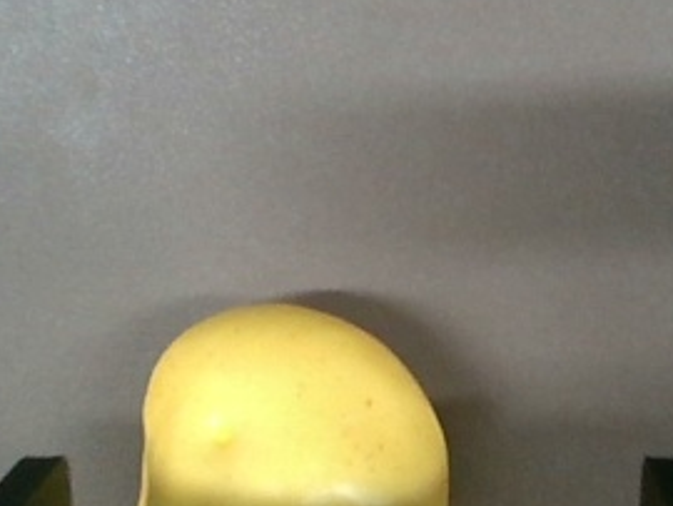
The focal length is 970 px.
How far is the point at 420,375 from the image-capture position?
0.647ft

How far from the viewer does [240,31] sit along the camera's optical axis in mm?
190

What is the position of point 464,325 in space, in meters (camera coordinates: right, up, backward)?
(0.026, -0.014, -0.194)

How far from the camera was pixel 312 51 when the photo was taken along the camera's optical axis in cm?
18.8

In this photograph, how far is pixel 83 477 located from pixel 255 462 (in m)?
0.06

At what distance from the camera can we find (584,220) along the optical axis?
187 mm

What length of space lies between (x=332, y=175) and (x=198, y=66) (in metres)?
0.03

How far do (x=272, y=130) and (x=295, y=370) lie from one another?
5.0cm

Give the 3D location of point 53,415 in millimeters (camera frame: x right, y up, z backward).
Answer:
(-58, -33, -208)

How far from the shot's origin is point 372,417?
0.550ft

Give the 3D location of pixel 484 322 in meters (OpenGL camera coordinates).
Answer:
(0.030, -0.014, -0.193)

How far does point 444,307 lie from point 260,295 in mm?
37

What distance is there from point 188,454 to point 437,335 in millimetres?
55

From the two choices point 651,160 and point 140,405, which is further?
point 140,405

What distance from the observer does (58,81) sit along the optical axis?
0.643ft

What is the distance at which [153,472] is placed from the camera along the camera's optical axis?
0.17 m

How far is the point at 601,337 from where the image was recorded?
0.626ft

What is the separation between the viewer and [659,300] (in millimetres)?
188
